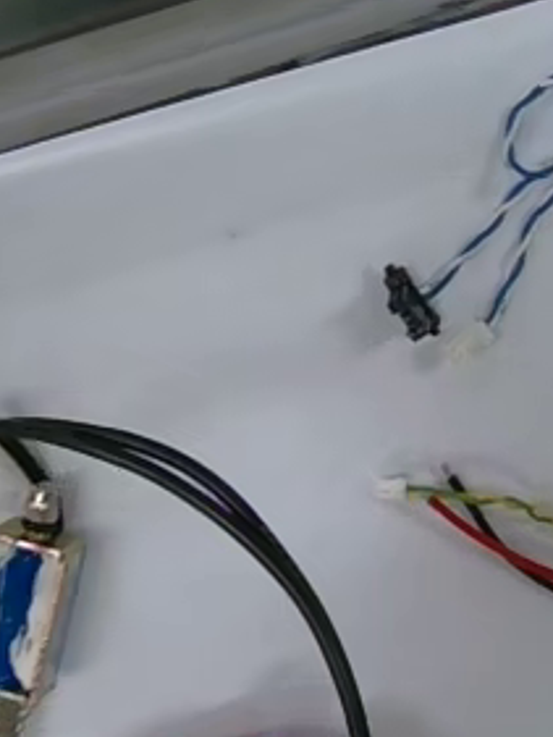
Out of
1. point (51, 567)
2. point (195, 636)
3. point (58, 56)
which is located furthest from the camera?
point (195, 636)

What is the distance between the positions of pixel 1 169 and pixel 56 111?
0.015 m

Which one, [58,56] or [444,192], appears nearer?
[58,56]

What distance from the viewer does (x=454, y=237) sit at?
0.193m

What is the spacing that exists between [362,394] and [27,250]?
0.215 feet

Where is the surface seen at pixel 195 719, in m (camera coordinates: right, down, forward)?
(-0.016, 0.070, 0.201)

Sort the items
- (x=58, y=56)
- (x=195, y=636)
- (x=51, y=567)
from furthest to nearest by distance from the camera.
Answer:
(x=195, y=636), (x=51, y=567), (x=58, y=56)

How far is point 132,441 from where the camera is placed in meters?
0.186

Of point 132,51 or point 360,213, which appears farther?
point 360,213

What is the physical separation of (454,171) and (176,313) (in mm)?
57

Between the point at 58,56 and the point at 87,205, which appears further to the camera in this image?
the point at 87,205

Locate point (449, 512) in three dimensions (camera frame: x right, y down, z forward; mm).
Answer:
(33, 28, 197)

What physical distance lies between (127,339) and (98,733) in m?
0.078

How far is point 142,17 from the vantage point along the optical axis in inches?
6.04

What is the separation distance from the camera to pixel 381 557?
20.1cm

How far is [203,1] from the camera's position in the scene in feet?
0.509

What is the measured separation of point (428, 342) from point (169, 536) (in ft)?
0.201

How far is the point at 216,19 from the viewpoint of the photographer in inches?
6.40

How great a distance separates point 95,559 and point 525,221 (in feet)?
0.336

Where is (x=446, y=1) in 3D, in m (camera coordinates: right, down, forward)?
(0.029, -0.063, 0.184)

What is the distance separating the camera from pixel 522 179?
0.193 metres

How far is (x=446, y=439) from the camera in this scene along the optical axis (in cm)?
19.9

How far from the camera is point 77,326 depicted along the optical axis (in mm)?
185
